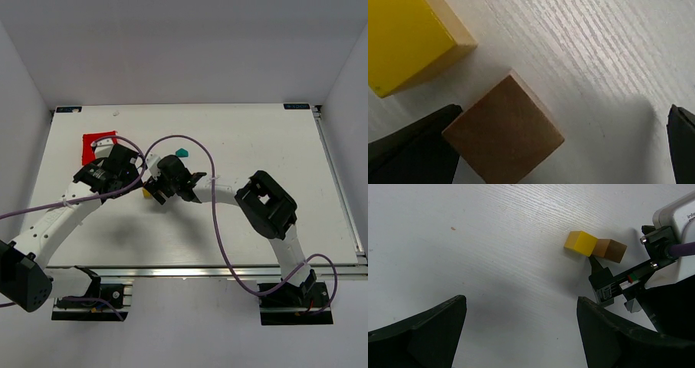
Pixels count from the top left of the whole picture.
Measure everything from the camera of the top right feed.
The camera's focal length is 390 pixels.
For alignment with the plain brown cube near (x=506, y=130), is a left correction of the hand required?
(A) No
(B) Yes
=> (B) Yes
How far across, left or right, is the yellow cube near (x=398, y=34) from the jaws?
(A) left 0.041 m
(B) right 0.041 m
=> (A) left 0.041 m
